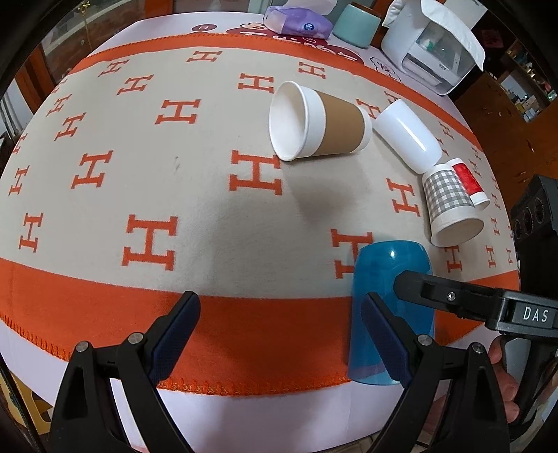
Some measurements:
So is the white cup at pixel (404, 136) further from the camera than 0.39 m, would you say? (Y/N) N.
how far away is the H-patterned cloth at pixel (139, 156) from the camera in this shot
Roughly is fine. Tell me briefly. It's roughly 0.16 m from the lens.
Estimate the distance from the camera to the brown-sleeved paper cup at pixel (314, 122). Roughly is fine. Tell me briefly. It's 0.14 m away.
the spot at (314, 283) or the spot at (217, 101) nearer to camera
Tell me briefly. Pretty sure it's the spot at (314, 283).
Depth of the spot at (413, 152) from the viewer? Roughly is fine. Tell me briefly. Depth: 0.21 m.
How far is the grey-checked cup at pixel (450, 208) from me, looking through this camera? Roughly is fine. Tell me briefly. Depth: 0.17 m.
